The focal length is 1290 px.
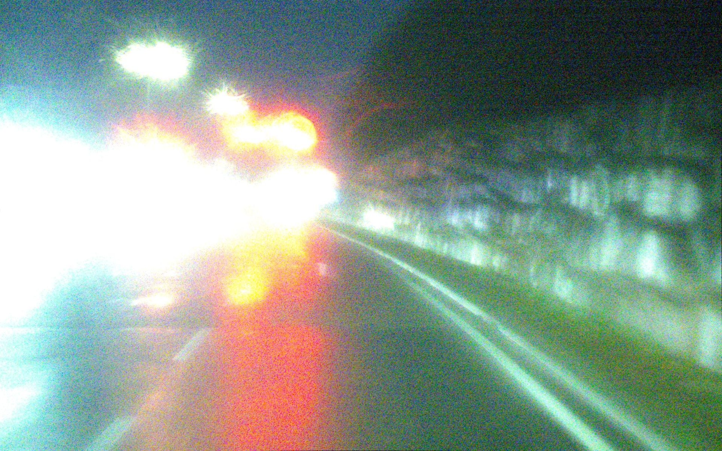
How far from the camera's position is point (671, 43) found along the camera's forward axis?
24.0 metres

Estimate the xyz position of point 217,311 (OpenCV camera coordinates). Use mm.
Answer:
(-1840, 1169, 16837)

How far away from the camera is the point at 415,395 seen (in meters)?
9.97

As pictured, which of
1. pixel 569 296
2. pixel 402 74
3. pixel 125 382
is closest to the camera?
pixel 125 382

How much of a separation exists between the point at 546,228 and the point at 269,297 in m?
4.27

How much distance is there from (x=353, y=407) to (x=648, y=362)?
272cm

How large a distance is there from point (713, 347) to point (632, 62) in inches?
674

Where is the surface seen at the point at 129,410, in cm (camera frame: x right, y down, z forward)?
(-164, 135, 923)

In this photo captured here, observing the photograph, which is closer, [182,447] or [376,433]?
[182,447]

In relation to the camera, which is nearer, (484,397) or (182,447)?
(182,447)

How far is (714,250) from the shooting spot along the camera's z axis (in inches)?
408

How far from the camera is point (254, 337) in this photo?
13813 millimetres

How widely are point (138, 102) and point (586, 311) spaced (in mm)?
43146

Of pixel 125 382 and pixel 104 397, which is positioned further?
pixel 125 382

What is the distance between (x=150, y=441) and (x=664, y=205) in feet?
21.6

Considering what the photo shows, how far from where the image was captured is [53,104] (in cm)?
5517

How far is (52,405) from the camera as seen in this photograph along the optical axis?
932 cm

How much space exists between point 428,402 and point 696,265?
287 cm

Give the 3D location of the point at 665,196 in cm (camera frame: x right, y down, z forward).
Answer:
(299, -23, 1253)

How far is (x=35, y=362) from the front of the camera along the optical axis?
11.5m

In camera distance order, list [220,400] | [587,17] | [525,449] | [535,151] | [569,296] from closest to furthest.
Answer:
[525,449] < [220,400] < [569,296] < [535,151] < [587,17]

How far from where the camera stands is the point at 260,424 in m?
8.54

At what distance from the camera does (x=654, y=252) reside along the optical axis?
42.2 feet
